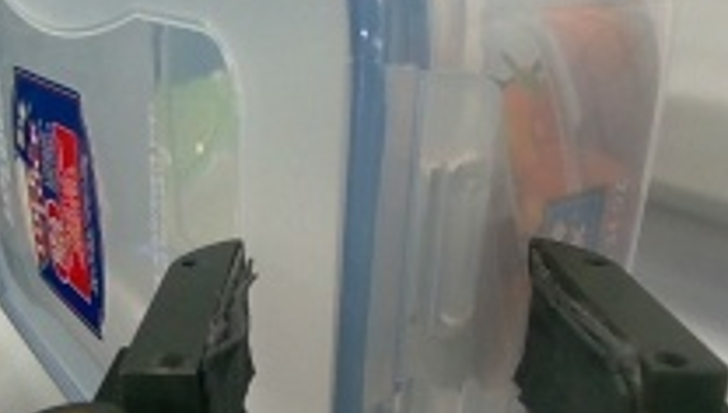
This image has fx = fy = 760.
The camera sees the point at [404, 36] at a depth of 8.0 cm.
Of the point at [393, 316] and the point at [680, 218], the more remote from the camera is the point at [680, 218].
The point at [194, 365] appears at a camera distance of 7.0 cm.
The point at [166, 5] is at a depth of 12.8 cm.
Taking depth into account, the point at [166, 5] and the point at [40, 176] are 10.2 cm apart.
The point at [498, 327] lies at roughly 10.4 cm from the camera.
